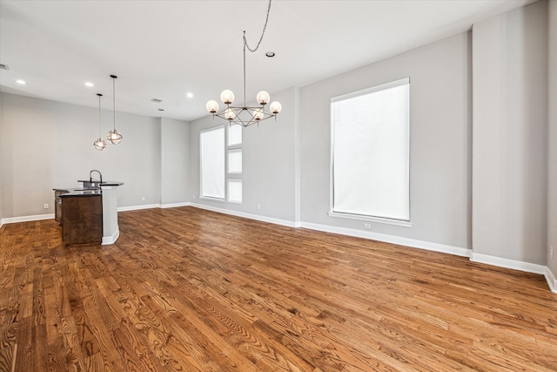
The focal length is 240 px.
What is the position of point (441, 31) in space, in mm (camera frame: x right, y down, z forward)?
(2337, -2206, 3430)

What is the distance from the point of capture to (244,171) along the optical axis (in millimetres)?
6855

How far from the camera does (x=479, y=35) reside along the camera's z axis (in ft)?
10.6

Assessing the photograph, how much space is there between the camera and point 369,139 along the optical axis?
14.5ft

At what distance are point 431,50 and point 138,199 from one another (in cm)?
887

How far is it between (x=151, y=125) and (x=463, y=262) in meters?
9.26

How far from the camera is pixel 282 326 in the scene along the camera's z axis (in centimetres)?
192

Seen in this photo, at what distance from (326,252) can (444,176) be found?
2141mm

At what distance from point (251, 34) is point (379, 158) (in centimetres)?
292

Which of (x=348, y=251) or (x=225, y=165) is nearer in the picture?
(x=348, y=251)

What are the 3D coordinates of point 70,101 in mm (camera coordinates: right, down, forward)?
(-5756, -2331, 6613)

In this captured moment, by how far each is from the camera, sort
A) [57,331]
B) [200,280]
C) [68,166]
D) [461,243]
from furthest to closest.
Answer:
[68,166] → [461,243] → [200,280] → [57,331]

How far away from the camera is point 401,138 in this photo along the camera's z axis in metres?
4.05

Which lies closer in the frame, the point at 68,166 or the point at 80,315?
the point at 80,315

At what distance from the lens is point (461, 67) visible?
348 centimetres

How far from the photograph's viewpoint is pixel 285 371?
4.80 feet

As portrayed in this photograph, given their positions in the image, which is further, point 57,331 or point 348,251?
point 348,251

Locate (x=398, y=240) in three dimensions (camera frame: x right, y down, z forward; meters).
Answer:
(2.07, 0.93, 4.13)

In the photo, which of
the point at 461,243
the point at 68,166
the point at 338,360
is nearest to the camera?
the point at 338,360

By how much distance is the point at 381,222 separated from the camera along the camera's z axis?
432 centimetres

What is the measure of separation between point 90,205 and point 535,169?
6646 mm

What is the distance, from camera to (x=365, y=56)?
411cm

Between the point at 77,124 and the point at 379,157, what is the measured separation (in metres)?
8.23
